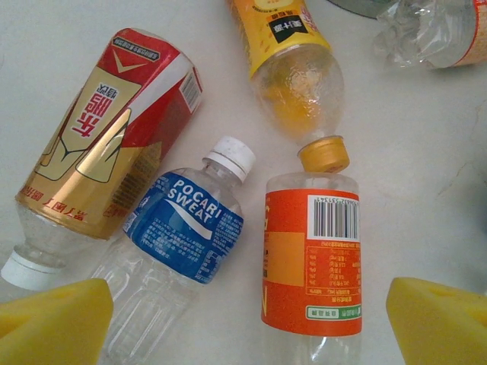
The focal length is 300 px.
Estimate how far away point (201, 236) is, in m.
0.170
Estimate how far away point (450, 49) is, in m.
0.209
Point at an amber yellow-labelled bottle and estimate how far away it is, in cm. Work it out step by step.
Pixel: (297, 79)
Edges: (255, 94), (340, 69)
Span in pixels = √((340 - 255)² + (94 - 69)²) = 89 px
Physical span ≈ 6.0 cm
Distance = focal length · physical span / span in pixels = 300 · 6.0 / 89 = 20.2 cm
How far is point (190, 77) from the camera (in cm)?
21.3
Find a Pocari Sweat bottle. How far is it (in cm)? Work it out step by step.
Pixel: (183, 228)
Edges: (102, 352), (239, 141)
Span in pixels = √((239 - 102)² + (352 - 141)²) = 252 px
Physical span ≈ 14.1 cm
Distance = focal length · physical span / span in pixels = 300 · 14.1 / 252 = 16.8 cm
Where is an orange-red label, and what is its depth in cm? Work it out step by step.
Pixel: (312, 283)
Edges: (311, 189), (311, 334)
Span in pixels = 334 - 189 = 145 px
Physical span ≈ 7.5 cm
Distance = focal length · physical span / span in pixels = 300 · 7.5 / 145 = 15.5 cm
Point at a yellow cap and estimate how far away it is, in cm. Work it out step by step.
Pixel: (325, 155)
Edges: (302, 164), (345, 150)
Span in pixels = √((345 - 302)² + (164 - 150)²) = 45 px
Physical span ≈ 2.9 cm
Distance = focal length · physical span / span in pixels = 300 · 2.9 / 45 = 19.3 cm
